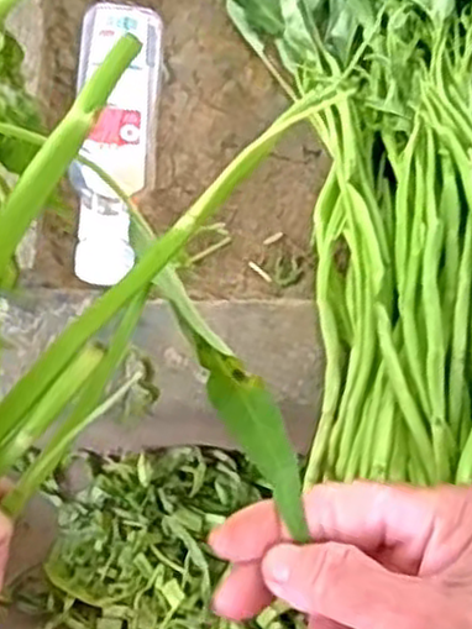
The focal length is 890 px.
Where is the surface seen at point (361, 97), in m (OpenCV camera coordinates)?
(0.091, -0.157, 0.672)

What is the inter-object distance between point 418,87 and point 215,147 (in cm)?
15.8

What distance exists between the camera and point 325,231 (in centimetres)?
63.4

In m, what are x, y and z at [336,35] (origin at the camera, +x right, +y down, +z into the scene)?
(0.078, -0.214, 0.716)

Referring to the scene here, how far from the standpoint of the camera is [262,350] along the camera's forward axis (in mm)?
618

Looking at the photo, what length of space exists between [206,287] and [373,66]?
209 mm

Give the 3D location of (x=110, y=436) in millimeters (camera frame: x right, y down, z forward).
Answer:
(-100, 98, 702)

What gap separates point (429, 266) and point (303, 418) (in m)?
0.133

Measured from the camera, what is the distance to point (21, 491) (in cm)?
27.4

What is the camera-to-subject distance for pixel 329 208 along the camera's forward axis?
0.647m

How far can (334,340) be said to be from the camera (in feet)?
1.999

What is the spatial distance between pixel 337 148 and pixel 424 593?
456 mm

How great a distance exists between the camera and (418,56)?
0.658m

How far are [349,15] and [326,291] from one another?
0.234 metres

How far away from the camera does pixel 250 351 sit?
617 mm

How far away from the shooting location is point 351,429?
591mm

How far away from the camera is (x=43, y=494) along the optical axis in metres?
0.694

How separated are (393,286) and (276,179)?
0.524ft
